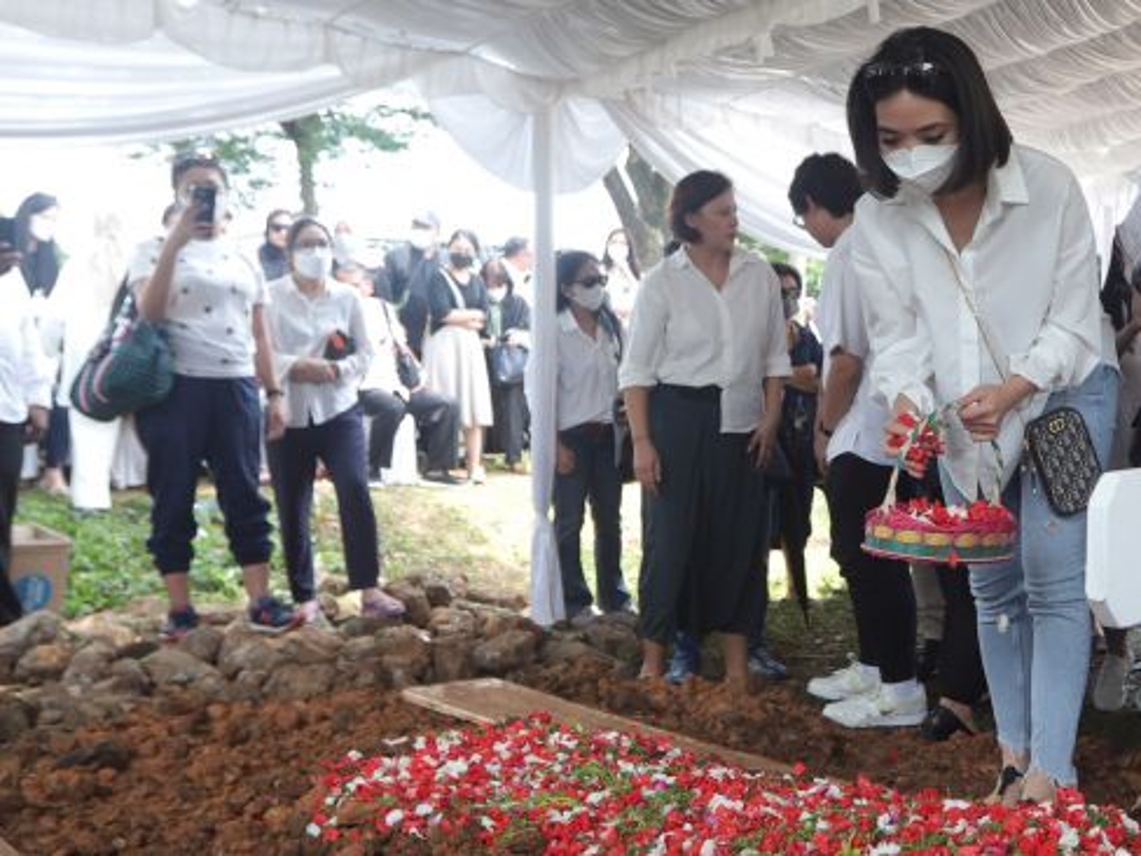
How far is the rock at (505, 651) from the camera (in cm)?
554.7
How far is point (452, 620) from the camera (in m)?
6.68
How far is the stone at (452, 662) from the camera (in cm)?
543.4
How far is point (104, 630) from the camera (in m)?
6.43
